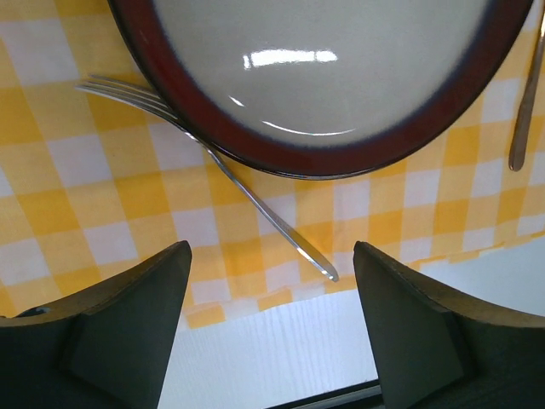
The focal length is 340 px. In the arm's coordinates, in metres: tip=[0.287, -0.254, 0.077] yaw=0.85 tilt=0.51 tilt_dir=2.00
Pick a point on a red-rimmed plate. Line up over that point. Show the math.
Red-rimmed plate: pixel (305, 89)
Going straight down, the gripper lands at: (251, 199)
Offset right in the image ≈ 0.030 m
Offset up in the image ≈ 0.063 m
Image right, in the arm's axes = (cos(yaw), sin(yaw)) = (cos(0.85), sin(0.85)) = (0.660, 0.751)
Image up, in the arm's axes = (-sin(yaw), cos(yaw)) = (-0.751, 0.660)
Move = offset right · image right + offset up · image up = 0.030 · (0.660, 0.751) + 0.063 · (-0.751, 0.660) = (-0.028, 0.064) m
Target = tip + move = (0.287, -0.254) + (-0.028, 0.064) = (0.259, -0.190) m
Distance to move = √((-0.028)² + 0.064²) = 0.070 m
Lined up already (within 0.02 m)? 0.070 ≥ 0.02, so no
